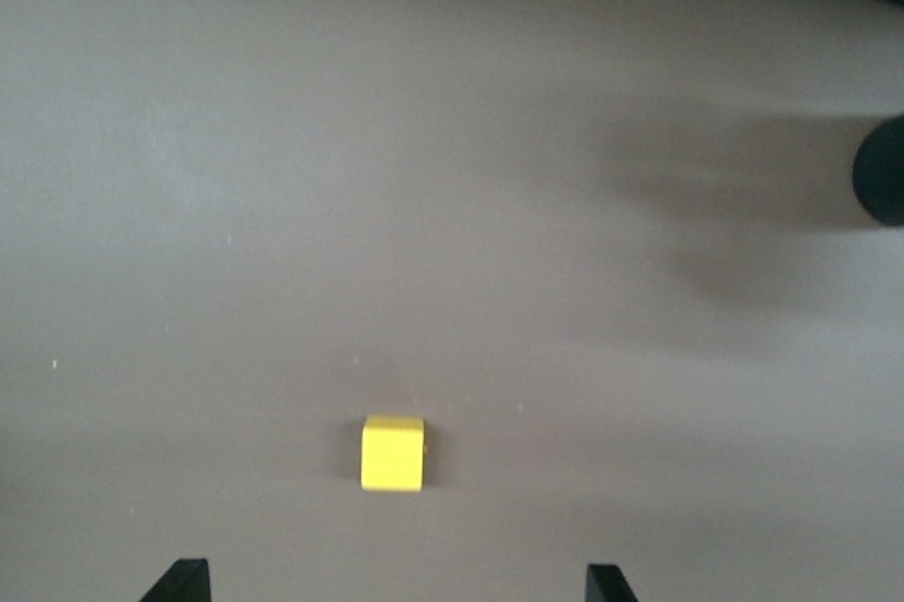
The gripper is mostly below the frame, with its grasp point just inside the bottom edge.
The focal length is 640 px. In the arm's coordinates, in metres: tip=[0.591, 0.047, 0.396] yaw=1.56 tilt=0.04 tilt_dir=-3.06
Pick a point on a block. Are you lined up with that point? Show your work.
Block: at (393, 454)
Spot straight below the gripper: (431, 379)
Error right in the image ~ -0.031 m
Error up in the image ~ -0.054 m
Image right, in the arm's axes = (cos(yaw), sin(yaw)) = (cos(1.56), sin(1.56)) = (0.011, 1.000)
Image up, in the arm's axes = (-sin(yaw), cos(yaw)) = (-1.000, 0.011)
Move = error right * image right + error up * image up = -0.031 * (0.011, 1.000) + (-0.054) * (-1.000, 0.011) = (0.054, -0.032) m
New position = tip + move = (0.591, 0.047) + (0.054, -0.032) = (0.645, 0.015) m
Distance to move = sqrt(0.054**2 + (-0.032)**2) = 0.063 m
Lined up (within 0.02 m)? 0.063 >= 0.02, so no
